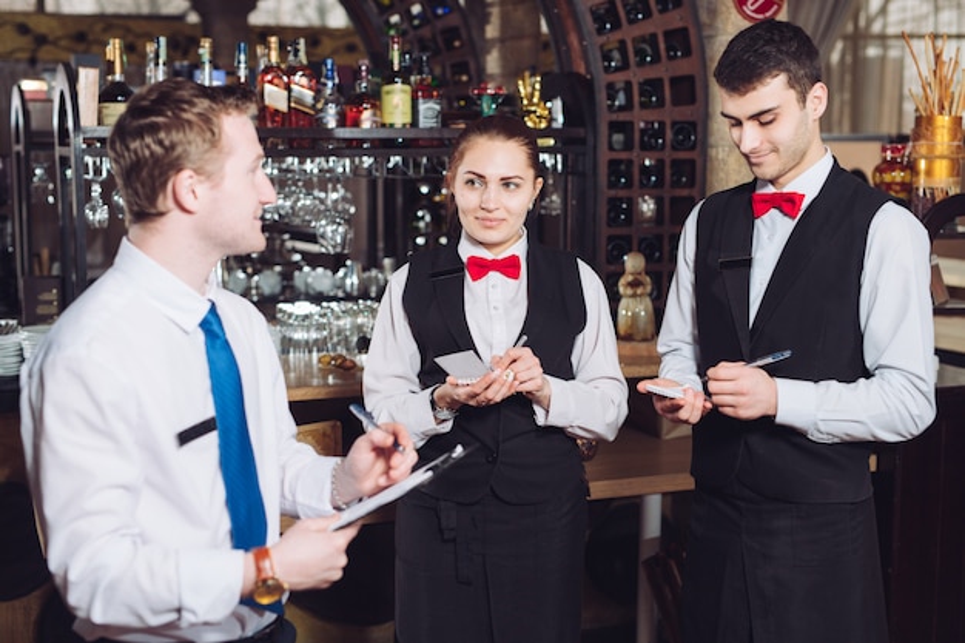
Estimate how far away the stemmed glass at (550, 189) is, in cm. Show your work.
Opposite edges: (551, 153), (551, 216)
Actual size ≈ 24.2 cm
Size in pixels = 216 − 153 = 63 px
Focal length ≈ 1110 px
Distance = focal length × actual size / size in pixels = 1110 × 24.2 / 63 = 426.4 cm
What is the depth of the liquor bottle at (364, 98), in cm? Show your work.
Opposite edges: (362, 59), (362, 128)
Actual size ≈ 23.3 cm
Size in pixels = 128 − 59 = 69 px
Distance = focal length × actual size / size in pixels = 1110 × 23.3 / 69 = 374.8 cm
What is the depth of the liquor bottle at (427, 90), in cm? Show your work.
Opposite edges: (425, 53), (428, 128)
Actual size ≈ 25.2 cm
Size in pixels = √((428 − 425)² + (128 − 53)²) = 75 px
Distance = focal length × actual size / size in pixels = 1110 × 25.2 / 75 = 373.0 cm
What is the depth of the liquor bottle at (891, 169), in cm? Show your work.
Opposite edges: (897, 142), (897, 200)
Actual size ≈ 19.0 cm
Size in pixels = 200 − 142 = 58 px
Distance = focal length × actual size / size in pixels = 1110 × 19.0 / 58 = 363.6 cm
